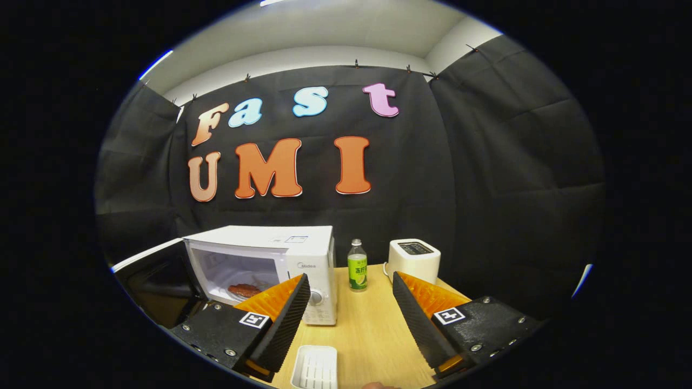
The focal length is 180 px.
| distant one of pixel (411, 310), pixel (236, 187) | Pixel (236, 187) |
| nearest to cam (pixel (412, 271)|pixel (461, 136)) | Pixel (412, 271) |
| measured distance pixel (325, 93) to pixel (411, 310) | 1027 mm |
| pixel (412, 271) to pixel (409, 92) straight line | 1081 mm |
